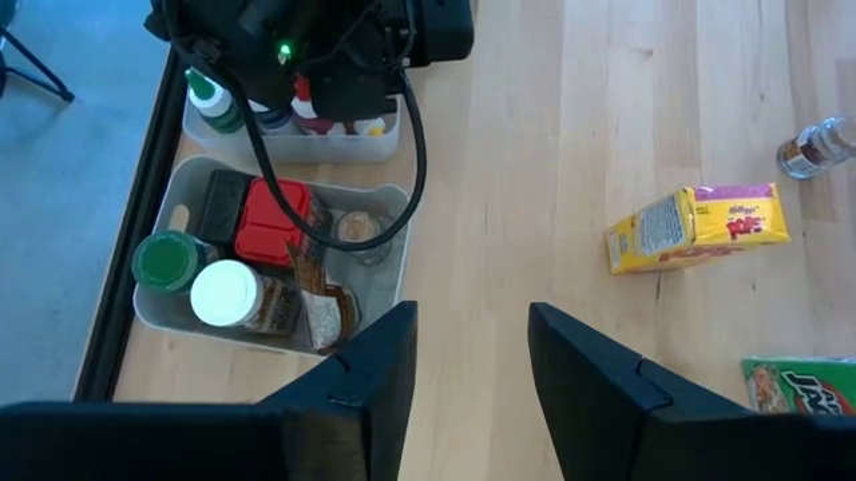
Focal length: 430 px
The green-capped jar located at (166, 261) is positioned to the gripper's left.
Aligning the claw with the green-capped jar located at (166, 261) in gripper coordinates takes 7.5 inches left and 2.2 inches down.
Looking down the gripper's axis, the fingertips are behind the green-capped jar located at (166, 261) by 6.9 inches.
